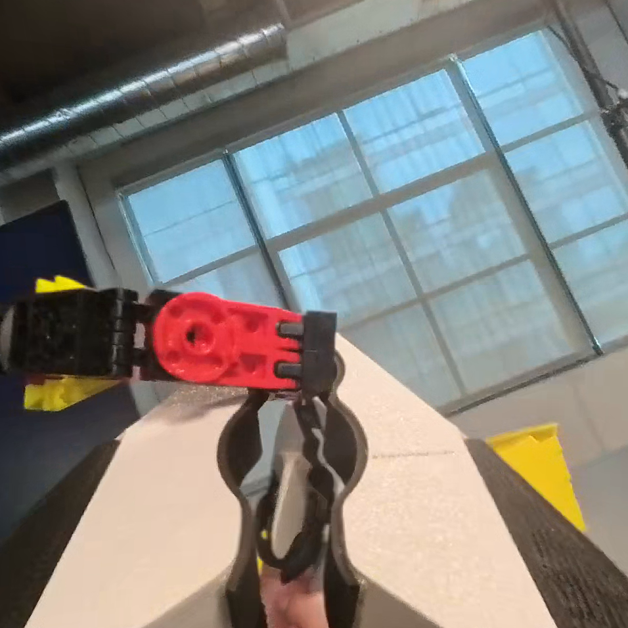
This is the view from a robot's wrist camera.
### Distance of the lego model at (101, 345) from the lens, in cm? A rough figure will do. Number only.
9

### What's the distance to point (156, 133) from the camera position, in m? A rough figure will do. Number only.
3.39

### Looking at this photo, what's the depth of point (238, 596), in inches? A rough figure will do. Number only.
3

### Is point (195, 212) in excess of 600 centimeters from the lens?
No.

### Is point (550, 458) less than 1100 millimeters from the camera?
Yes.

